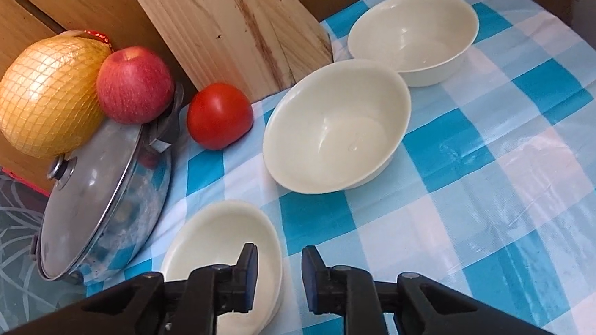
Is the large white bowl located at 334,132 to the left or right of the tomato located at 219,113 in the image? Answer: Right
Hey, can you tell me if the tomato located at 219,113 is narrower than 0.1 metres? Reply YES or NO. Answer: YES
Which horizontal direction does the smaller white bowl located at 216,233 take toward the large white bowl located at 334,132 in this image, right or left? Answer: Right
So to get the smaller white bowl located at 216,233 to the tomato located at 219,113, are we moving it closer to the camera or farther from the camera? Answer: Farther
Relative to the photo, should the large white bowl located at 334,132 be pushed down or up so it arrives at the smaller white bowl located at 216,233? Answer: Down
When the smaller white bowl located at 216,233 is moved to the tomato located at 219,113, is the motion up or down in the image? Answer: Up
